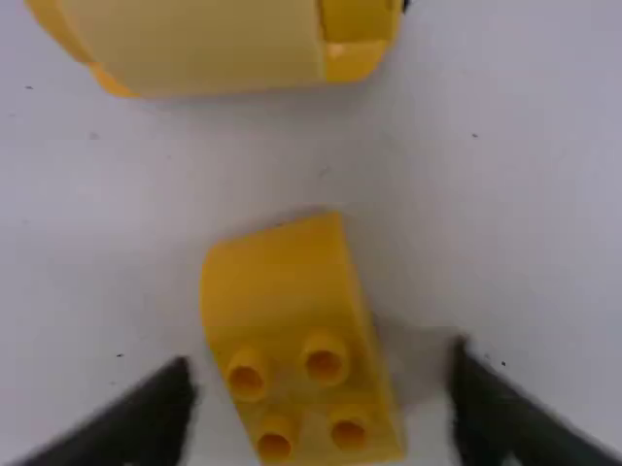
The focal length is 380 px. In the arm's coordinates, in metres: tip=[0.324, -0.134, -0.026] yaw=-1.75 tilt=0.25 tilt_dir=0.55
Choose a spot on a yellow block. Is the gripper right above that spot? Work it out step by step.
Yellow block: at (290, 332)
Spot straight below the gripper: (321, 374)
Error right in the image: about -0.003 m
Error up in the image: about 0.021 m
Image right, in the arm's axes = (cos(yaw), sin(yaw)) = (cos(-1.75), sin(-1.75)) = (-0.178, -0.984)
Image up, in the arm's axes = (-sin(yaw), cos(yaw)) = (0.984, -0.178)
Move = error right * image right + error up * image up = -0.003 * (-0.178, -0.984) + 0.021 * (0.984, -0.178) = (0.021, -0.001) m
Target = tip + move = (0.324, -0.134) + (0.021, -0.001) = (0.345, -0.135) m
Length of the move = sqrt(0.021^2 + (-0.001)^2) = 0.021 m
Lined up (within 0.02 m)? 0.021 >= 0.02, so no
